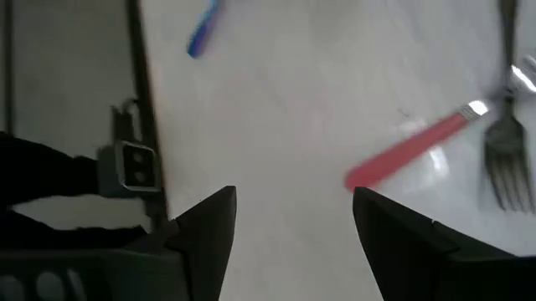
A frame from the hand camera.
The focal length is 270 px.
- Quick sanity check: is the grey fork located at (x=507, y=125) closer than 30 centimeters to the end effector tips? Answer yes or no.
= Yes.
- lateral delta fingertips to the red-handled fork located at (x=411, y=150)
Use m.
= right by 0.100
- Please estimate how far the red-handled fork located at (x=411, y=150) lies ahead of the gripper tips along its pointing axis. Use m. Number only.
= 0.104
